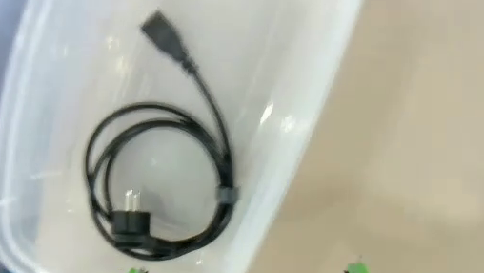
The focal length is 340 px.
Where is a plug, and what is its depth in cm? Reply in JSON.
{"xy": [131, 221], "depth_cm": 29.1}
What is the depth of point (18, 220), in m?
0.252
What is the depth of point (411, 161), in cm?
31.1
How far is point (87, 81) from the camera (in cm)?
28.5
